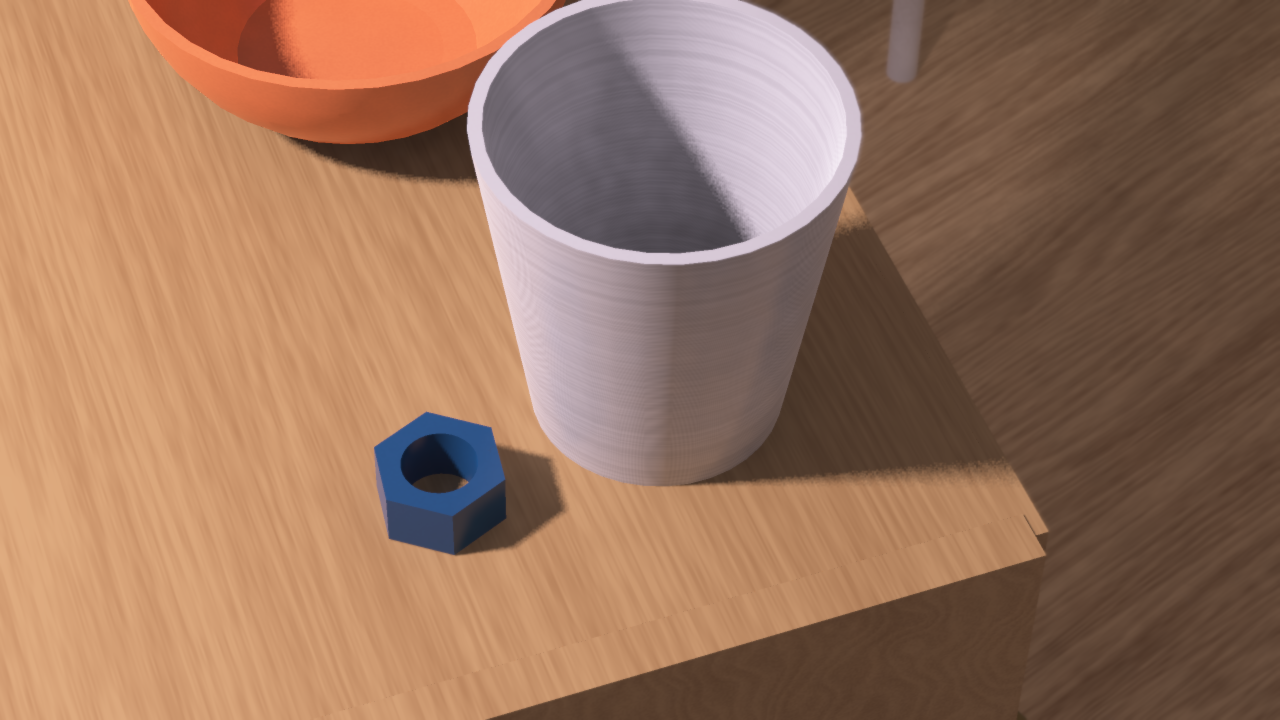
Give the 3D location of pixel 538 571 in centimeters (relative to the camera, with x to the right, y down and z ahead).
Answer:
(-2.2, 4.5, 66.4)

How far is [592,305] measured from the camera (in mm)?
627

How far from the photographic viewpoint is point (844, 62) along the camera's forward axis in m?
2.911

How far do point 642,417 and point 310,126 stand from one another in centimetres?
11.5

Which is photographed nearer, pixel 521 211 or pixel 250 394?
pixel 521 211

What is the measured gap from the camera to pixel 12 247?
72.5 centimetres

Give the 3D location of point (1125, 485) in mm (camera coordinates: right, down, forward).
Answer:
(400, 103, 2579)

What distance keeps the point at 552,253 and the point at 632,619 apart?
8.6cm

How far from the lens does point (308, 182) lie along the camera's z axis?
0.740 meters

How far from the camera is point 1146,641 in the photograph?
8.115ft

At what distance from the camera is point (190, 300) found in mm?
714

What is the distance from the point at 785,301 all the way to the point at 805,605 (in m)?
0.067

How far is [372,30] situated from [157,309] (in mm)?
100

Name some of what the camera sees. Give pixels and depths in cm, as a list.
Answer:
- cup (661, 176): 69.1 cm

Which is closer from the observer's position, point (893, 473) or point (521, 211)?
point (521, 211)

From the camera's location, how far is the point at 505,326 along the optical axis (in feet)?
2.331

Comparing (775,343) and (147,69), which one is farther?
(147,69)

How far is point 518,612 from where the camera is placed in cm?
65.7
